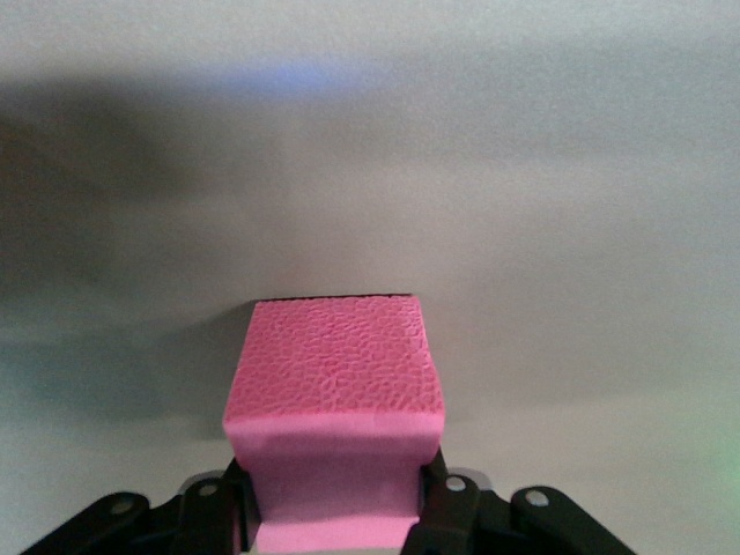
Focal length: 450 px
Question: Is the hot-pink block at x=337, y=405 nearer than 65 millimetres to the camera or not?
(a) Yes
(b) No
Answer: b

Question: What distance is pixel x=312, y=437 from the camera at?
(a) 112 millimetres
(b) 29 millimetres
(c) 57 millimetres
(d) 220 millimetres
Answer: a

Question: For the log: distance between the hot-pink block at x=337, y=405 and pixel x=708, y=429?
(a) 136 millimetres
(b) 89 millimetres
(c) 210 millimetres
Answer: c

Question: Is pixel x=708, y=429 farther from the camera than pixel x=176, y=519?
(a) Yes
(b) No
Answer: a

Question: Say which is nearer to the lens: pixel x=552, y=488 or pixel x=41, y=531.
(a) pixel x=552, y=488
(b) pixel x=41, y=531
Answer: a

Question: Say whether pixel x=394, y=470 is located less than 92 millimetres from the camera that shot this.
(a) No
(b) Yes
Answer: a

